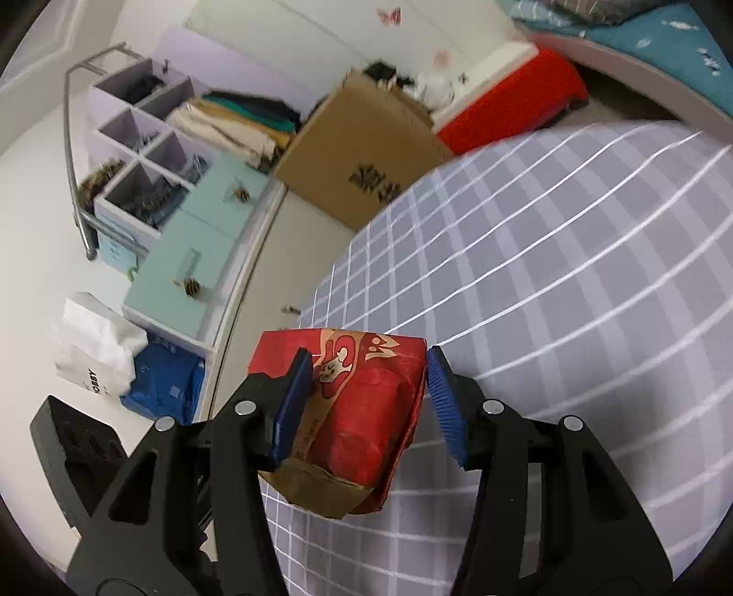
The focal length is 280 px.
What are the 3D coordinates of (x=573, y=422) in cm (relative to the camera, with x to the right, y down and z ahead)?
(6.5, 4.4, 6.3)

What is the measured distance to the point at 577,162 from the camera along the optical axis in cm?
14.6

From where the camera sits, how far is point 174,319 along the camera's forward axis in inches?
24.56

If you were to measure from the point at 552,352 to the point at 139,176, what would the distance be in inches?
47.28

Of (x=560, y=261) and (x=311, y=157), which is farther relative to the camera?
(x=311, y=157)

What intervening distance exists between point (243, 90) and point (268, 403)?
164.6 cm

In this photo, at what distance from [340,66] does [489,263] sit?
1.482 meters

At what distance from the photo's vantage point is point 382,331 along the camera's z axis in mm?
250

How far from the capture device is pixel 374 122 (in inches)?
30.72

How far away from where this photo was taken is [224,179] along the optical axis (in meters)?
0.916

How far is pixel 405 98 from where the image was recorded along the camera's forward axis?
1064 millimetres

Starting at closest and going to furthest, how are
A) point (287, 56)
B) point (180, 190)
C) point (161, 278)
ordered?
point (161, 278) < point (180, 190) < point (287, 56)

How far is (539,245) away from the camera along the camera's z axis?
156 mm

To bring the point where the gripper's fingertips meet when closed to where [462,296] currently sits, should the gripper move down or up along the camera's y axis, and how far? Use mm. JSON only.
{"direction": "up", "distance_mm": 26}

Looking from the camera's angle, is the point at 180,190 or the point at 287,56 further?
the point at 287,56

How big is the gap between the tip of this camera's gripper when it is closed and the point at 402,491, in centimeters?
10.7

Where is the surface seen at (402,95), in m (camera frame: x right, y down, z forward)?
(0.155, -0.842, 1.061)

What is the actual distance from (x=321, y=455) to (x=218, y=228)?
91.7cm

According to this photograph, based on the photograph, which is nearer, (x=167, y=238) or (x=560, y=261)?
(x=560, y=261)

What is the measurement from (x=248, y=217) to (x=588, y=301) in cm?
101.3

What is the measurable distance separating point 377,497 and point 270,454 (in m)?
0.054

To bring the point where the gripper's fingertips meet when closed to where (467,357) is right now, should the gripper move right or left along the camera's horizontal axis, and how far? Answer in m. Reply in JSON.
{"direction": "right", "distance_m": 0.062}

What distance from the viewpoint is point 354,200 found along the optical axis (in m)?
1.020

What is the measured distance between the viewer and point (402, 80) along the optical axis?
1.083 m

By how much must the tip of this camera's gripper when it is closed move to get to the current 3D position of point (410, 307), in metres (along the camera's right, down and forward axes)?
(0.034, -0.015, 0.104)

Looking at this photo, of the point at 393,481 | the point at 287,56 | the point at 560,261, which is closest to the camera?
the point at 560,261

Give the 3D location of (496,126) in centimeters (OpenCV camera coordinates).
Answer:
(58.4, -71.0, 104.5)
